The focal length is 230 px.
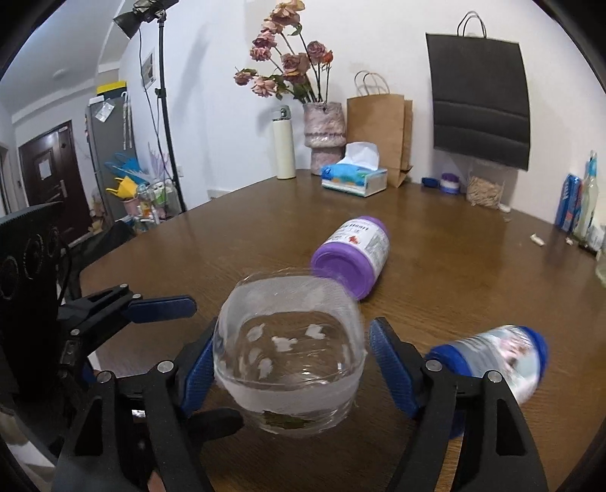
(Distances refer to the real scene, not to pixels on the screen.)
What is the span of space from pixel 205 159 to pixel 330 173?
100.0 cm

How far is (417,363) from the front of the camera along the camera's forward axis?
2.85 inches

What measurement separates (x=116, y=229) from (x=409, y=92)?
4.317 ft

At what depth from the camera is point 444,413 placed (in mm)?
46

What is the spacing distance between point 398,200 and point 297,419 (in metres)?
0.49

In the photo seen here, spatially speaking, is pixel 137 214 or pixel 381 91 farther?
pixel 137 214

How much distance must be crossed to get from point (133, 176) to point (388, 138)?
7.461 ft

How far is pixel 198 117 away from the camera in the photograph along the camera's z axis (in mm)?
1073

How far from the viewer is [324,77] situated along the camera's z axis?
57.7 cm

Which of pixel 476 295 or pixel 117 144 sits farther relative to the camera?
pixel 117 144

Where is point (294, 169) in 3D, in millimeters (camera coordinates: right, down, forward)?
(-15, -271, 689)

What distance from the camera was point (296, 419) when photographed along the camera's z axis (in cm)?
8.1

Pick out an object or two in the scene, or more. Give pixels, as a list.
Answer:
- cup [290, 352]
- blue-lidded jar [504, 363]

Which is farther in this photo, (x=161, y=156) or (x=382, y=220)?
(x=161, y=156)

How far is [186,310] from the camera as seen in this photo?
161mm

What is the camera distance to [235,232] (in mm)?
382

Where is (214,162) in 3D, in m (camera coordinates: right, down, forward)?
(-0.483, -0.535, 1.176)

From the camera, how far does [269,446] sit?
0.366 ft
